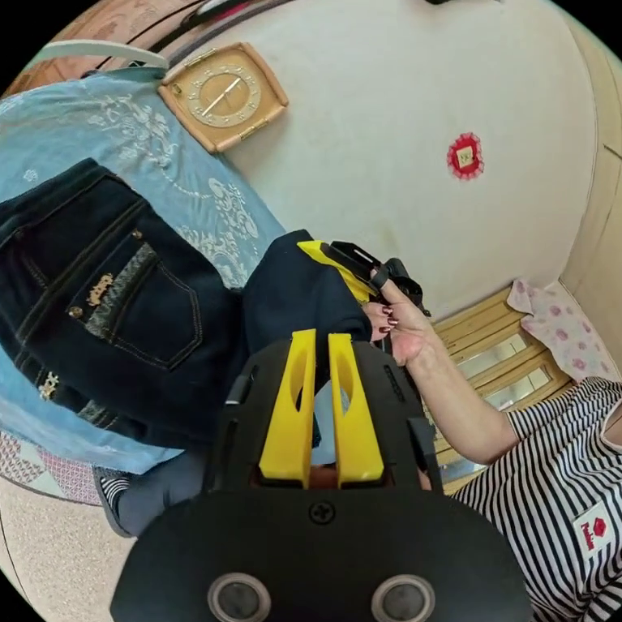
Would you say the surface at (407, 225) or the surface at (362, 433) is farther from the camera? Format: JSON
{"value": "surface at (407, 225)"}
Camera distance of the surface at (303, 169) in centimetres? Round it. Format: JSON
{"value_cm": 92}
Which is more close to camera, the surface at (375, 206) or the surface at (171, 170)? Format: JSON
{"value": "surface at (171, 170)"}
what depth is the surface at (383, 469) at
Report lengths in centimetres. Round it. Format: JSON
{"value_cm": 6}
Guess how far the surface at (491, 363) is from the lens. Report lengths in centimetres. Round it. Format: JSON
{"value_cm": 153}
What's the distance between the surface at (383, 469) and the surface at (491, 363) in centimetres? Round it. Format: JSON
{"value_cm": 213}
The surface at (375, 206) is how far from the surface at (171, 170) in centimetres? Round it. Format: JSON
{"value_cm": 96}
